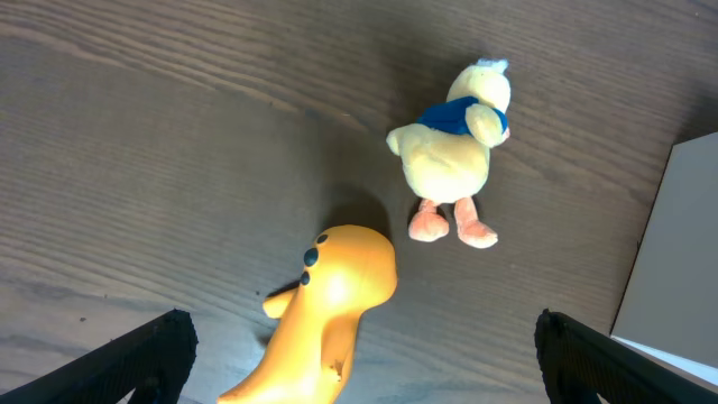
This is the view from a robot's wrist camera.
(1) If the camera image were accidentally flipped horizontally once, which side of the gripper would the fuzzy cloth duck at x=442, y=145 be on, left or right?
Solution: Left
(2) Sideways bump of the fuzzy cloth duck with the gripper: leading edge is right or left, camera view?
Solution: Right
(3) If the photo were flipped upside down, which of the fuzzy cloth duck or the orange toy would end up nearer the top edge?
Solution: The orange toy
